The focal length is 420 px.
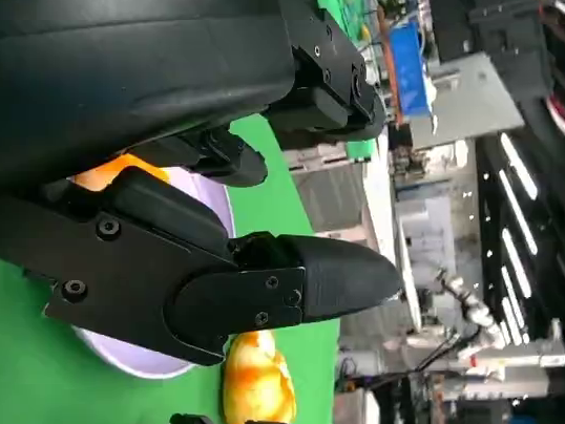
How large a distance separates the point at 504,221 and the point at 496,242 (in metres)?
0.297

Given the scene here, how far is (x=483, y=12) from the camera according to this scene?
79.83 inches

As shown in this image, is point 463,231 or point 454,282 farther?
point 463,231

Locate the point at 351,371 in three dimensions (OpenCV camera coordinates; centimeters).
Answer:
(44.0, 101.9, 263.0)

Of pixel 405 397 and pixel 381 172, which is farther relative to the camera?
pixel 405 397

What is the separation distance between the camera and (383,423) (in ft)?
8.882

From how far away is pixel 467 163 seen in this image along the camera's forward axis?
16.168 ft

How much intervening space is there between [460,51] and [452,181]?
3135 mm

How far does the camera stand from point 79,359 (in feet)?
0.777

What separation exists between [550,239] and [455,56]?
376.2cm

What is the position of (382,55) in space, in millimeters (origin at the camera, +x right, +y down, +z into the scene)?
(266, -418, 1077)

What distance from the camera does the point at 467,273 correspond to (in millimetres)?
5135

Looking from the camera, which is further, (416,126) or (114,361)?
(416,126)

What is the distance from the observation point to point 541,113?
466.7 centimetres

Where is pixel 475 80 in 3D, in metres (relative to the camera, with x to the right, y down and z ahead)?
(0.707, -0.486, 1.471)

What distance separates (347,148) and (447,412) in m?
2.629

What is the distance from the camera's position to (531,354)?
226.4cm

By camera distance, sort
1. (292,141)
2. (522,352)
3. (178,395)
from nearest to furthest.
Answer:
1. (178,395)
2. (292,141)
3. (522,352)

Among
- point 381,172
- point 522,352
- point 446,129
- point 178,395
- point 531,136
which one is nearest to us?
point 178,395

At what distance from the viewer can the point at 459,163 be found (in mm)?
4961

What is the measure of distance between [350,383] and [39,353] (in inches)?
105.78

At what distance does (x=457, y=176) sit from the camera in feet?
16.420

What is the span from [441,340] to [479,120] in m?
1.772
